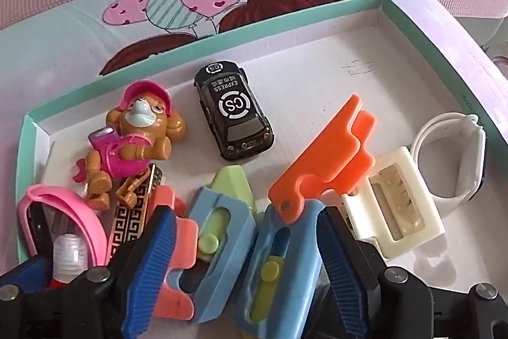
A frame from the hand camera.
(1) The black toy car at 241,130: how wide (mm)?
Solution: 30 mm.
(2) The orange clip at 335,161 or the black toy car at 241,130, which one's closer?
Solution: The orange clip.
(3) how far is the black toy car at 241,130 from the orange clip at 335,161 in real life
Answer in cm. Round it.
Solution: 6 cm.
